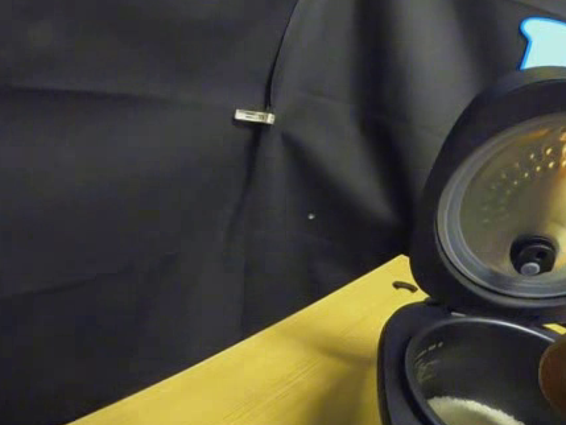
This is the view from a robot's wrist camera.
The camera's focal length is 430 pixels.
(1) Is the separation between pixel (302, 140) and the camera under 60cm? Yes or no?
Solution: No
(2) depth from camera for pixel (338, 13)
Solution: 88.7cm
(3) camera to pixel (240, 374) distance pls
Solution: 42.6cm
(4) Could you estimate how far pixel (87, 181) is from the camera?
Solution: 65.9cm
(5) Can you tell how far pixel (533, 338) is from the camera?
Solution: 31.8cm
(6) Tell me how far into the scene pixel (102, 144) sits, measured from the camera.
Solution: 66.0cm
